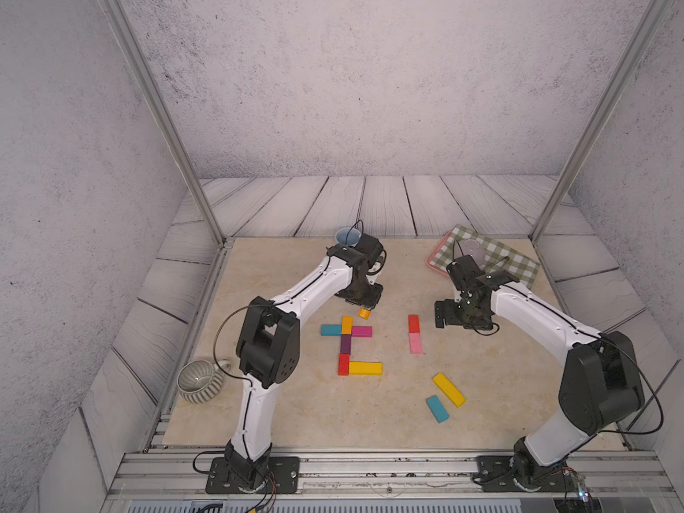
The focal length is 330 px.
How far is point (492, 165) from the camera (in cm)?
105.2
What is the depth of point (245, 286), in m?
1.11
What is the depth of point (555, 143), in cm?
99.1
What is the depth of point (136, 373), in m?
0.81
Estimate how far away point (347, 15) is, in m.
0.76
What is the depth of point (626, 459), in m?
0.78
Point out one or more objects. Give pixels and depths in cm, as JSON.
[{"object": "teal block", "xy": [327, 329], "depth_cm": 98.1}, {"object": "purple block", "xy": [345, 339], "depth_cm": 96.2}, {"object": "orange-yellow square block", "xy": [347, 319], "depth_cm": 100.5}, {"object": "magenta block", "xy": [358, 331], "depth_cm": 98.4}, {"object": "red block", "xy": [343, 359], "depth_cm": 93.3}, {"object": "aluminium base rail", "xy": [640, 481], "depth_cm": 74.0}]
